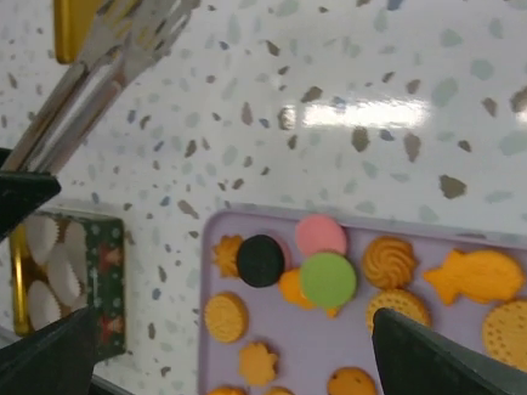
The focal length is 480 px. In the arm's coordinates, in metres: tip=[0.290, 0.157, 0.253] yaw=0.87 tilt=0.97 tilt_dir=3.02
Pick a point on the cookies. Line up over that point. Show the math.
Cookies: pixel (327, 280)
Going straight down, the gripper lands at: (444, 257)
Offset right in the image: about -0.084 m
Offset up in the image: about -0.023 m
Image right, in the arm's axes = (cos(yaw), sin(yaw)) = (cos(0.87), sin(0.87)) = (0.645, 0.764)
Image up, in the arm's axes = (-sin(yaw), cos(yaw)) = (-0.764, 0.645)
Move = offset right * image right + offset up * image up = -0.084 * (0.645, 0.764) + (-0.023) * (-0.764, 0.645) = (-0.037, -0.079) m
Goal = tip + move = (0.290, 0.157) + (-0.037, -0.079) = (0.253, 0.078) m
Distance to move = sqrt((-0.037)^2 + (-0.079)^2) = 0.087 m
Lined up already (within 0.02 m)? 0.087 >= 0.02, so no
